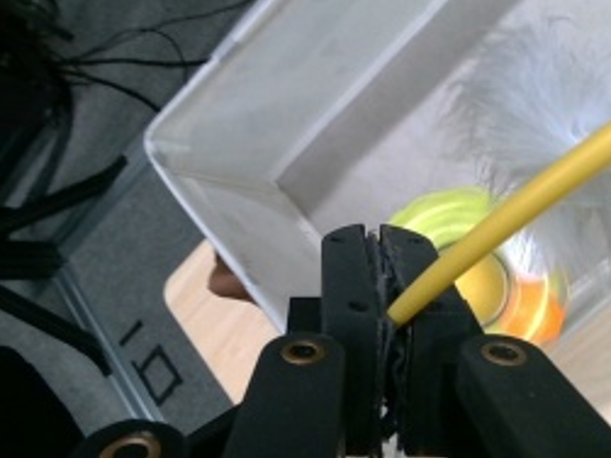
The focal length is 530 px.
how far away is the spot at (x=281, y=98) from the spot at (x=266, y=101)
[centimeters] That's roughly 1.7 centimeters.
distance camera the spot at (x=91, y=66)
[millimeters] The depth is 1566 millimeters.
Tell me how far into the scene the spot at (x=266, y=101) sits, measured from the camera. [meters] Its depth is about 0.439 meters.
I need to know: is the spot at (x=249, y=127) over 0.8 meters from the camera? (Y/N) N
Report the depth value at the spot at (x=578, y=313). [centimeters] Its depth is about 42.1 centimeters.
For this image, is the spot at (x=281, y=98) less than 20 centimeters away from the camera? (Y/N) N
